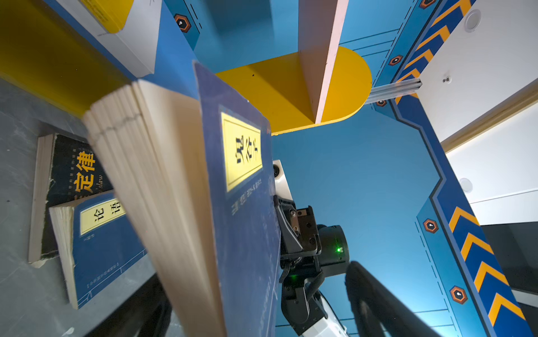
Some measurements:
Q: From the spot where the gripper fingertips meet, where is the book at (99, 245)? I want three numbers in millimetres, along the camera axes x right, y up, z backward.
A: (-238, -59, -184)
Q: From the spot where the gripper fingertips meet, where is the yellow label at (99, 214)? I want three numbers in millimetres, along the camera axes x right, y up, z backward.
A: (-240, -18, -186)
